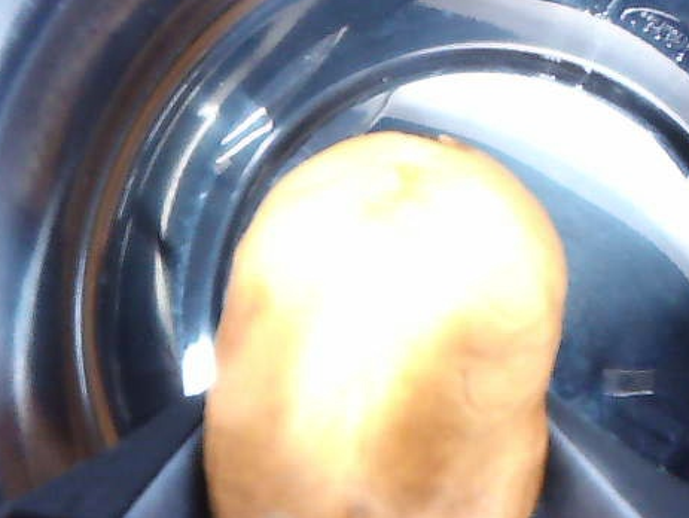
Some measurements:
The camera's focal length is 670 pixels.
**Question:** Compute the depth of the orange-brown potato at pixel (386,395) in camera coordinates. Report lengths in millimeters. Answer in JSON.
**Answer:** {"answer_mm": 84}

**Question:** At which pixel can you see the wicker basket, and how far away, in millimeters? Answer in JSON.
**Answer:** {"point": null, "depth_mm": null}

